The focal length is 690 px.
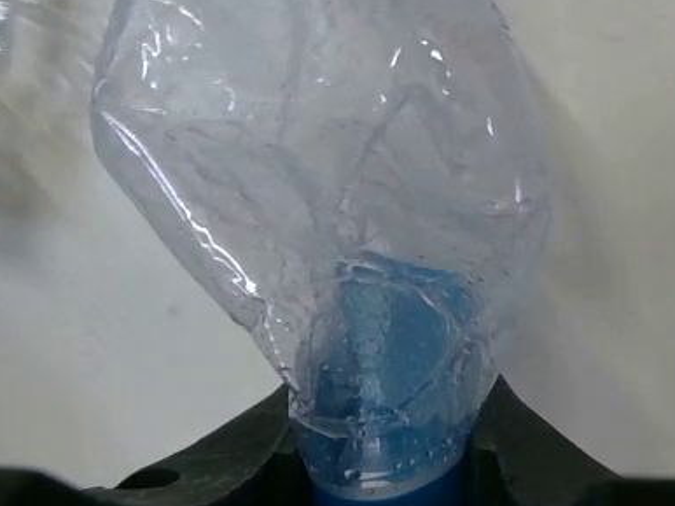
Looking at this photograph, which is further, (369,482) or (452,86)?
(452,86)

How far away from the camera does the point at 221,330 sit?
0.210 meters

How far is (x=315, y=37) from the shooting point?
0.590ft

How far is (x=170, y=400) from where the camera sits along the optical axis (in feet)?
0.727

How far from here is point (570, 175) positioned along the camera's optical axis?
17.4cm

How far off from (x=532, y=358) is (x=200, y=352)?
0.099 meters

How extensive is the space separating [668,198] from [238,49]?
0.119 meters

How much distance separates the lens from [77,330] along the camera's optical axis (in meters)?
0.222

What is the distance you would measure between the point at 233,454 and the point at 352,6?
0.127 m

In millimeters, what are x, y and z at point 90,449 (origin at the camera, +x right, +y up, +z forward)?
(-80, -64, 234)

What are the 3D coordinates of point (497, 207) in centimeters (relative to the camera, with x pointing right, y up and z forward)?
(4.3, 1.2, 17.9)

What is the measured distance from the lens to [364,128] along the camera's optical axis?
180mm

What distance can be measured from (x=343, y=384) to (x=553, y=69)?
108 mm

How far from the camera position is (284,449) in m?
0.087

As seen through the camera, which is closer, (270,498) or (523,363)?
(270,498)

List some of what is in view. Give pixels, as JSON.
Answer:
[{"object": "crumpled clear blue-labelled plastic bottle", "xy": [327, 182]}]

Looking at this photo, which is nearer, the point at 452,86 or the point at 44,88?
the point at 452,86

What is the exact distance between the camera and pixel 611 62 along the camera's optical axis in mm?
165
